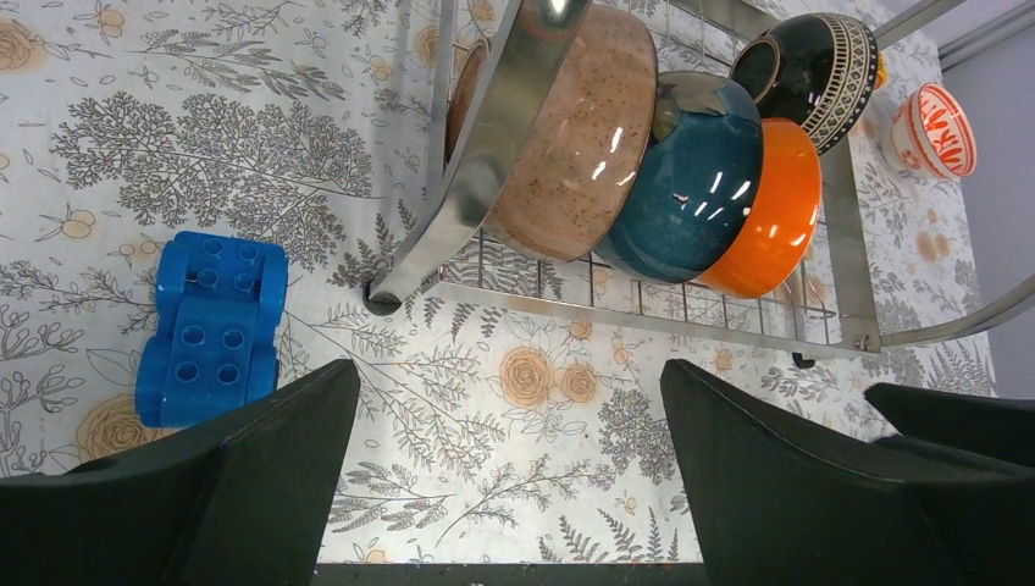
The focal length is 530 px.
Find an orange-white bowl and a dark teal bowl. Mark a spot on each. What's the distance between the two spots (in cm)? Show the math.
Orange-white bowl: at (763, 255), depth: about 29.7 cm
Dark teal bowl: at (680, 220), depth: about 26.1 cm
Difference across the image: about 6.0 cm
Depth difference = 29.7 - 26.1 = 3.6 cm
Total distance = sqrt(difference across the image^2 + depth difference^2) = sqrt(6.0^2 + 3.6^2) = 7.0 cm
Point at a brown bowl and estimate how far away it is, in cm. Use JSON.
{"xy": [569, 182], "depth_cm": 22.1}
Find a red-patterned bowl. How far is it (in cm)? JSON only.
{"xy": [929, 147], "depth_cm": 56.0}
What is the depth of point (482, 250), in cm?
35.2
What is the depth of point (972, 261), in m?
0.670
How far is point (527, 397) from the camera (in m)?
0.343
